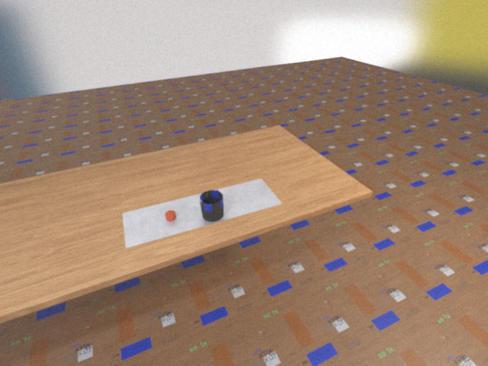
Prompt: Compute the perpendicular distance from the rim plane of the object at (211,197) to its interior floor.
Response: 3.2 inches

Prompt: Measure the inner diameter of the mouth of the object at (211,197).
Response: 3.3 inches

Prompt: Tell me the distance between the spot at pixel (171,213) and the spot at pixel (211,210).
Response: 6.5 inches

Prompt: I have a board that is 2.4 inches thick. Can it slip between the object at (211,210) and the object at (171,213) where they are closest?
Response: yes

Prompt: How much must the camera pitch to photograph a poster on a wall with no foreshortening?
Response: 34°

